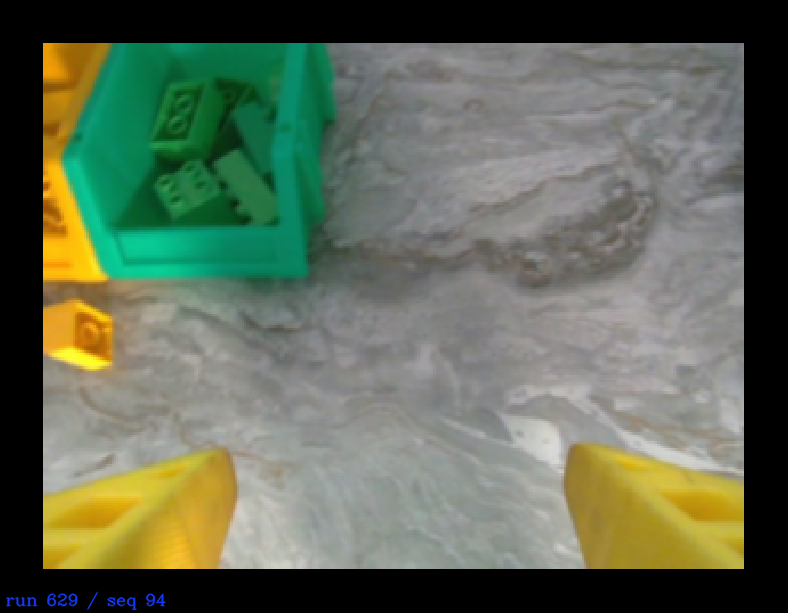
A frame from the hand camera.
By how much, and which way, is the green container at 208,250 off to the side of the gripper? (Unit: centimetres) left: 10.4 centimeters
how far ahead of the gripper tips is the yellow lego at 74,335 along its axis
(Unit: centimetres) 13.7 centimeters
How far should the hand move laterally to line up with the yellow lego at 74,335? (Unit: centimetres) left: 17.8 centimeters
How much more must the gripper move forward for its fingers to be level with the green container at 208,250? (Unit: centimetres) 15.8 centimeters
